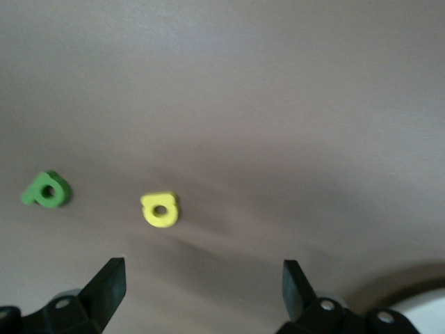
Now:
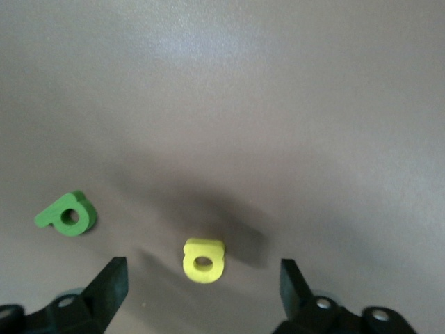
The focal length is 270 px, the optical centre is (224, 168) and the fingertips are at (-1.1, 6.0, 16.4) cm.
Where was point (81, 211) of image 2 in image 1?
[57, 186]
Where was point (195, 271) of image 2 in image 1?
[155, 218]
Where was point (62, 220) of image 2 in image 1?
[42, 195]
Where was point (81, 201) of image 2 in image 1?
[54, 178]
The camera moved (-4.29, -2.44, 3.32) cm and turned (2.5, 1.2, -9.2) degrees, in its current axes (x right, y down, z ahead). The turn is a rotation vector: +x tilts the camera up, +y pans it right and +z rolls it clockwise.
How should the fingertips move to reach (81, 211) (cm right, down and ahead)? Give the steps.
Match in image 1: (57, 186)
Lens distortion: small
Corrected for the turn = (57, 186) rotated by (-2.5, -1.2, 9.2) degrees = (47, 170)
Disparity in y = 170 − 211 = -41 px
Pixels from centre = 170 − 168 = 2 px
Depth = (focal length × move down − pixels from centre × move ahead) ÷ disparity = (270 × (-2.44) − 2 × 3.32) ÷ (-41) = (-658.8 − 6.64) ÷ (-41) = -665.44 ÷ (-41) = 16.2 cm
Right of the camera = (x − centre x) × depth ÷ focal length = (81 − 224) × 16.2 ÷ 270 = -8.6 cm
Down from the camera = (y − centre y) × depth ÷ focal length = (211 − 168) × 16.2 ÷ 270 = 2.6 cm
From the fingertips = (right, down, depth) − fingertips = (-8.6, 2.6, 16.2) − (-1.1, 6.0, 16.4) = (-7.5, -3.4, -0.2) cm
Between the fingers? no
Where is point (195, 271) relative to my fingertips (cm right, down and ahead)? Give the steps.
Match in image 1: (155, 218)
Lens distortion: small
Corrected for the turn = (155, 218) rotated by (-2.5, -1.2, 9.2) degrees = (140, 218)
Disparity in x = 140 − 195 = -55 px
Pixels from centre = 140 − 224 = -84 px
Depth = (focal length × move right − pixels from centre × move ahead) ÷ disparity = (270 × (-4.29) − (-84) × 3.32) ÷ (-55) = (-1158.3 − (-278.88)) ÷ (-55) = -879.42 ÷ (-55) = 16.0 cm
Right of the camera = (x − centre x) × depth ÷ focal length = (195 − 224) × 16.0 ÷ 270 = -1.7 cm
Down from the camera = (y − centre y) × depth ÷ focal length = (271 − 168) × 16.0 ÷ 270 = 6.1 cm
From the fingertips = (right, down, depth) − fingertips = (-1.7, 6.1, 16.0) − (-1.1, 6.0, 16.4) = (-0.6, 0.1, -0.4) cm
Between the fingers? yes
